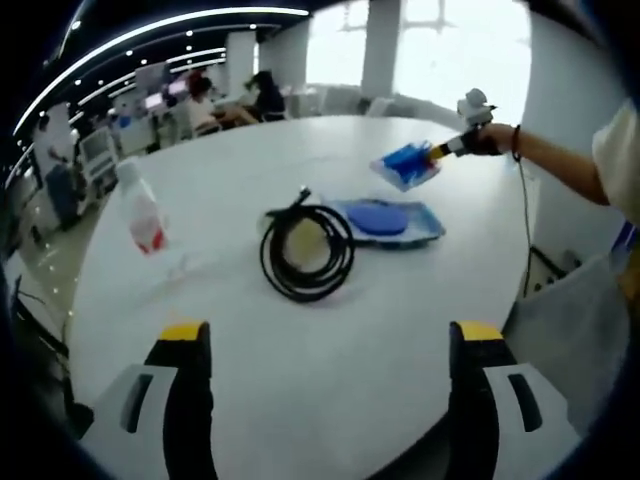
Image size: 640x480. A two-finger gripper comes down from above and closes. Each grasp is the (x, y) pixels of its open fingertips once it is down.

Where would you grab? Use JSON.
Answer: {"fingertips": [[327, 247], [353, 230]]}

